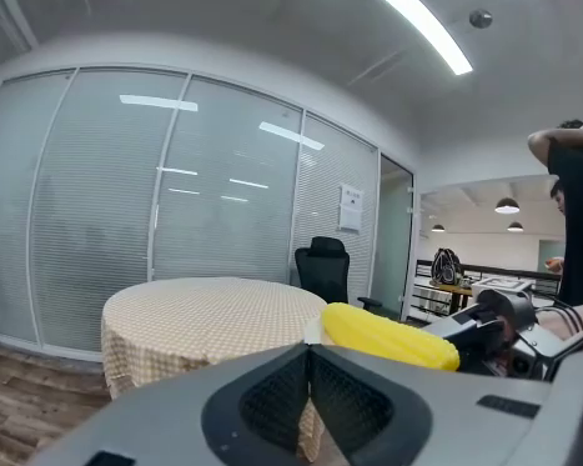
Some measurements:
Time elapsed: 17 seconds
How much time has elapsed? 17 seconds have elapsed.
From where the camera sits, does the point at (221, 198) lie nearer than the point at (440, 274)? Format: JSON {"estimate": true}
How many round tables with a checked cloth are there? There is one round table with a checked cloth.
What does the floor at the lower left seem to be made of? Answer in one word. Wood
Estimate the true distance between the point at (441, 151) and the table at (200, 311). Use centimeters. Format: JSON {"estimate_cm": 334}
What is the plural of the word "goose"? The plural of "goose" is "geese".
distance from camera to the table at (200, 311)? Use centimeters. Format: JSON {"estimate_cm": 60}
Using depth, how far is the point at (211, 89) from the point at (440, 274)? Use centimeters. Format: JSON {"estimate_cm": 271}
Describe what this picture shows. A gripper's dark fingers are in the foreground of an office-like room with a cloth-covered round table, a black chair, a bright yellow object and glass partitions with blinds behind them.
